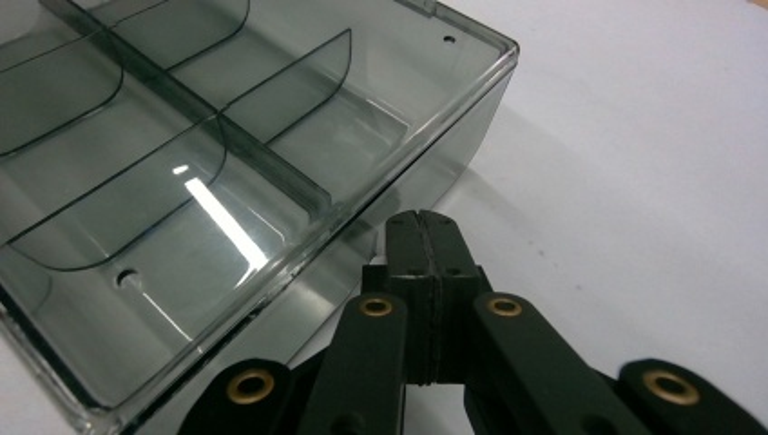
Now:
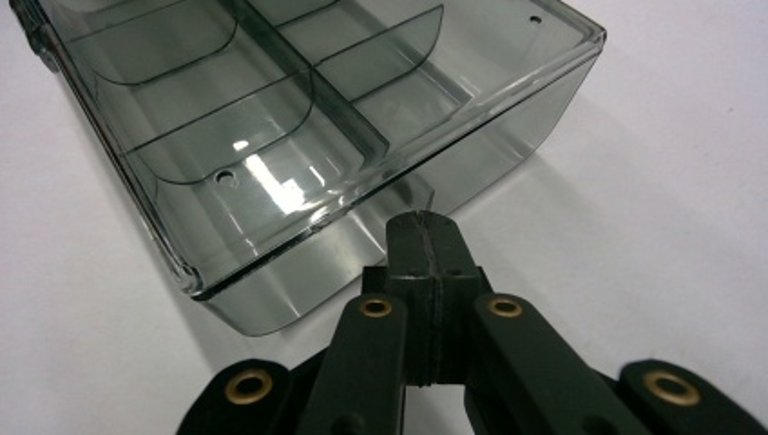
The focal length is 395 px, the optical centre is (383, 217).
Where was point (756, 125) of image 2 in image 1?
[502, 127]
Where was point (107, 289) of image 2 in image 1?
out of view
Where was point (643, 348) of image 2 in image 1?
hidden
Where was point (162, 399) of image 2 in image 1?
out of view
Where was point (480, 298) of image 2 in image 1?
on the gripper
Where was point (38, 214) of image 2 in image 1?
out of view
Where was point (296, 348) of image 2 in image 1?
out of view
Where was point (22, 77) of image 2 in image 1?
out of view
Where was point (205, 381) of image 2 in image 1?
out of view
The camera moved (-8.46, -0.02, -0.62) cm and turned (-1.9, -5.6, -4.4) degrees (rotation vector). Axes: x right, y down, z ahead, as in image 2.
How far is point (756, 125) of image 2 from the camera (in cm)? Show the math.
In image 1: (502, 127)
Lens distortion: small
Without the rotation = (502, 127) rotated by (1.9, 5.6, 4.4) degrees = (554, 121)
Disparity in x = 554 − 756 = -202 px
Pixels from centre = 554 − 383 = 171 px
Depth = (focal length × move right − pixels from centre × move ahead) / disparity = (395 × (-8.46) − 171 × (-0.62)) / (-202) = (-3341.7 − (-106.02)) / (-202) = -3235.68 / (-202) = 16.0 cm
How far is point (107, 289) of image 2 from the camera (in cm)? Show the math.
In image 1: out of view, so can't triangulate
Depth by eye ≈ 11.6 cm
